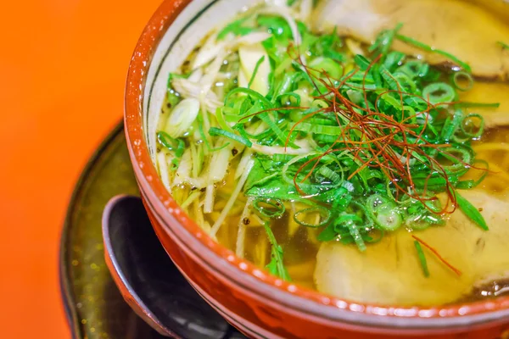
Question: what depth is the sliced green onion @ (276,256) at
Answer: ~29.7 centimetres.

